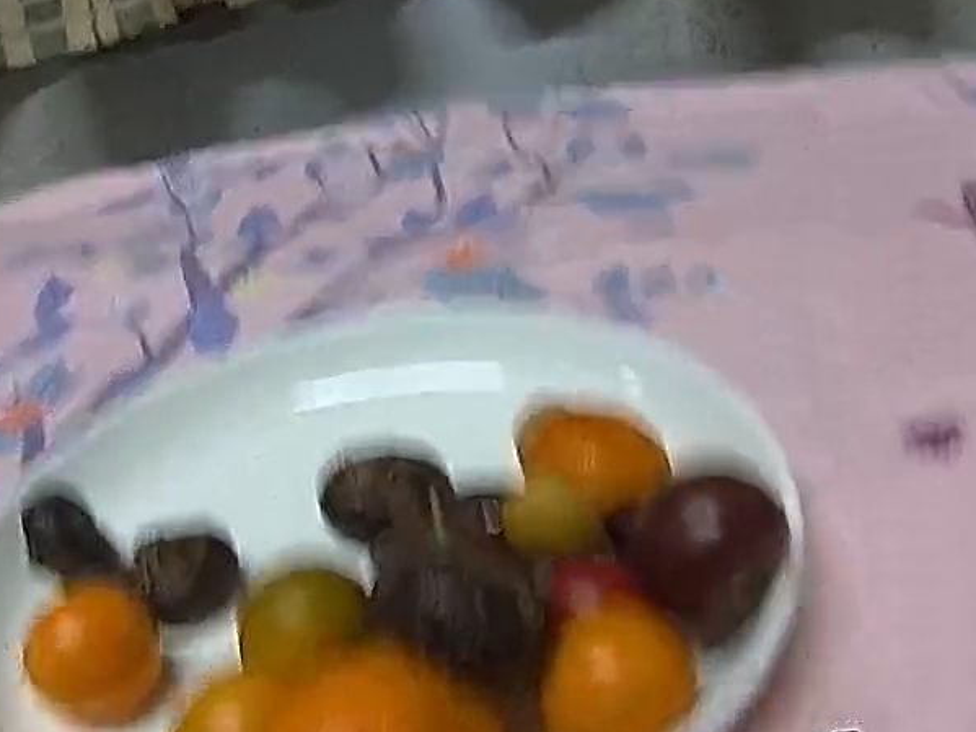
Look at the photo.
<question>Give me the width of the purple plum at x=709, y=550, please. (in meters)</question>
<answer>About 0.037 meters, judging by the image.</answer>
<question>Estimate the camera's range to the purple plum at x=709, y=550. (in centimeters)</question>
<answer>The camera is 22.2 centimeters from the purple plum at x=709, y=550.</answer>
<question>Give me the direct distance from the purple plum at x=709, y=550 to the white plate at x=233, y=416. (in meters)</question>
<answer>That's roughly 0.213 meters.</answer>
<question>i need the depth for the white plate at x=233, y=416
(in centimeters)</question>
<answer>About 38.2 centimeters.</answer>
